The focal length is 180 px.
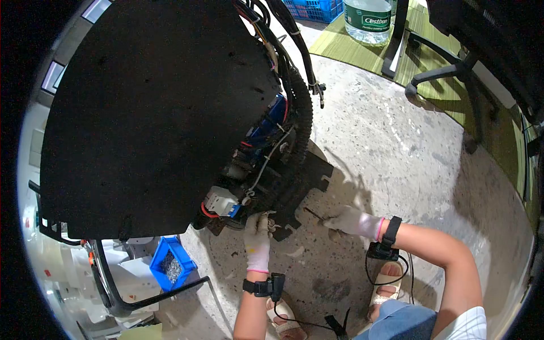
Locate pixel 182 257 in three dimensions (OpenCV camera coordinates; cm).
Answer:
(-46.1, 35.4, 64.0)

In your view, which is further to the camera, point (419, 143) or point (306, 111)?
point (419, 143)

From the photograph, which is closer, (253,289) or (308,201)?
(253,289)

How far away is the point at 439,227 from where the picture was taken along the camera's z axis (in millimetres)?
421

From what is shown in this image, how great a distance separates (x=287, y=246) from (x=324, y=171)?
278mm

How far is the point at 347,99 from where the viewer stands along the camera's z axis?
574mm

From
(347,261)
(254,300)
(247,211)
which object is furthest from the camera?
(347,261)

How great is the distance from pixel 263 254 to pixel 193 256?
509 millimetres

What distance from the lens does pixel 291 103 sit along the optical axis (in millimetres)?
375

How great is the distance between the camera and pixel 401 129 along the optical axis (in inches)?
19.91

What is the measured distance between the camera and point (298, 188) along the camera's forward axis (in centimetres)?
46.1

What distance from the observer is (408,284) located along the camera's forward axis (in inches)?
16.59

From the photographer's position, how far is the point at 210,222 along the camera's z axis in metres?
0.417

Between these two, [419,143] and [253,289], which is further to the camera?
[419,143]

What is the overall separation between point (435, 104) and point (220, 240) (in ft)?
3.429

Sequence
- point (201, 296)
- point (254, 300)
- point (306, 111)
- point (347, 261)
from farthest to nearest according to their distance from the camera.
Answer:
point (201, 296), point (347, 261), point (306, 111), point (254, 300)

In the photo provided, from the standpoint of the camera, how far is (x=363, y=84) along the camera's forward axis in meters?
0.567

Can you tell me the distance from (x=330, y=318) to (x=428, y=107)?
85.2 cm

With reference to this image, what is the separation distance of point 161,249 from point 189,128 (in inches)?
26.88

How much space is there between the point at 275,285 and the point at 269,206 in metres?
0.201

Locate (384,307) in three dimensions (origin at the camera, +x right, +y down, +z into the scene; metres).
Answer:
(0.209, 0.270, 0.248)

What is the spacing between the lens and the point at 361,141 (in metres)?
0.538

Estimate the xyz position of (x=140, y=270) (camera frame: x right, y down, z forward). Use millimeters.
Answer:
(-761, 484, 585)
